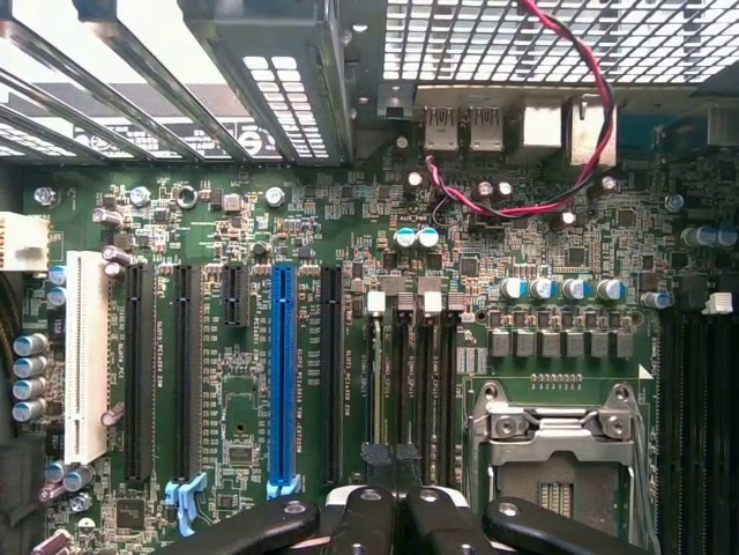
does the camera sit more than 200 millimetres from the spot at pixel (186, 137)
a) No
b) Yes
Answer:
a)
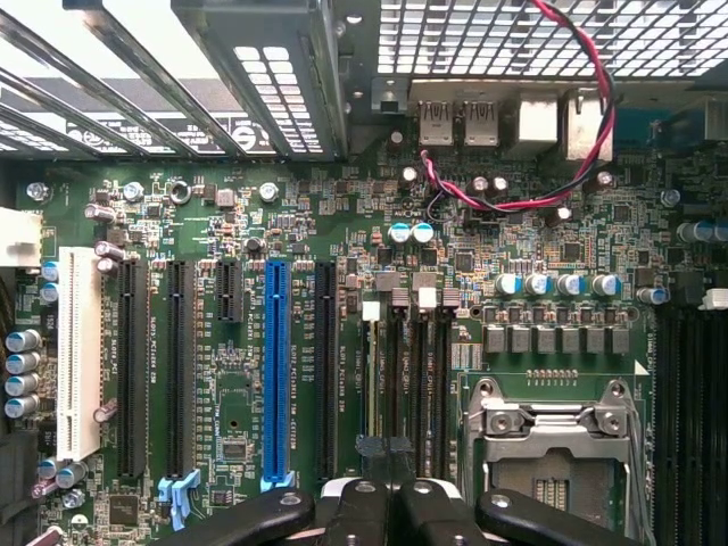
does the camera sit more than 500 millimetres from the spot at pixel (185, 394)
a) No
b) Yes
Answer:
a)
